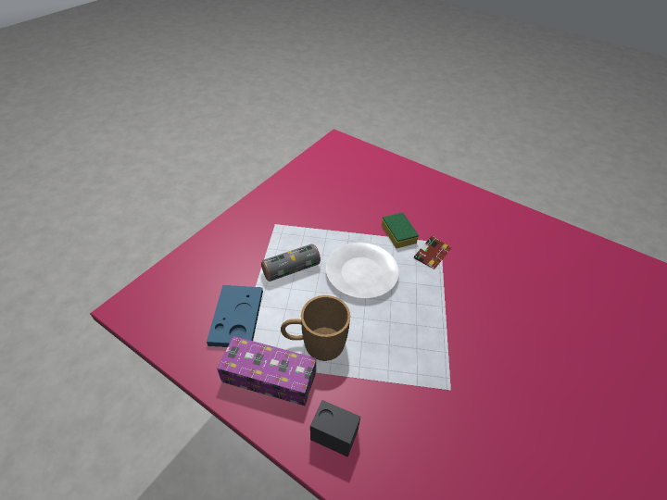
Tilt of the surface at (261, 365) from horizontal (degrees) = 0
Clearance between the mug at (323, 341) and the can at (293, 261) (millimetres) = 145
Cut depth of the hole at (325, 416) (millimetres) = 5
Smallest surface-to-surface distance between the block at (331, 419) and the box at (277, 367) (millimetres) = 35
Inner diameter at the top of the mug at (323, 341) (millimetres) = 86
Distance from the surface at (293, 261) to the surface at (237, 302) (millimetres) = 155
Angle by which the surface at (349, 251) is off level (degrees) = 23
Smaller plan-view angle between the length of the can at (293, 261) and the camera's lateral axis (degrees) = 27
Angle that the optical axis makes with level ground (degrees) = 47
